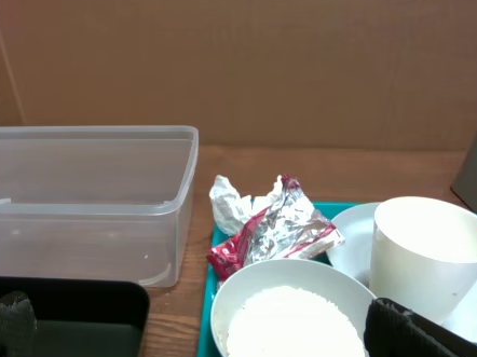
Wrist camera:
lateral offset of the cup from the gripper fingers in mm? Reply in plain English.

My estimate is 181 mm to the right.

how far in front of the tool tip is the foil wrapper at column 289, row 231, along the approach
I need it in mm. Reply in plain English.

Roughly 199 mm ahead of the tips.

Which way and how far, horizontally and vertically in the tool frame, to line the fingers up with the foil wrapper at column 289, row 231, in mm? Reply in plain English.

It's 82 mm to the right and 104 mm down in the gripper's frame.

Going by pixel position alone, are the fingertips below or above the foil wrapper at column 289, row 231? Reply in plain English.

In the picture, the fingertips are below the foil wrapper at column 289, row 231.

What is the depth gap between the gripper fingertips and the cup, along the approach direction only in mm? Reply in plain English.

150 mm in the pointing direction.

